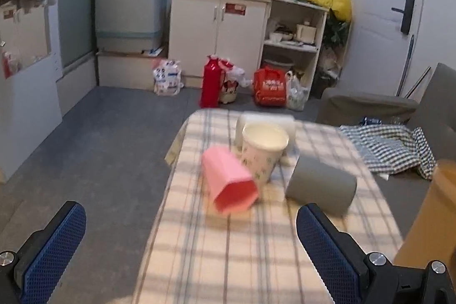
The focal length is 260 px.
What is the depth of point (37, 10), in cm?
105.5
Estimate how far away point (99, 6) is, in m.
1.685
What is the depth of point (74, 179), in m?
1.078
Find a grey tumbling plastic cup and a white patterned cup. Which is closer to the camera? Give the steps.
Grey tumbling plastic cup: pixel (324, 185), depth ≈ 32.8 cm
White patterned cup: pixel (263, 140), depth ≈ 39.4 cm
Comparison: 32.8 < 39.4
Answer: grey tumbling plastic cup
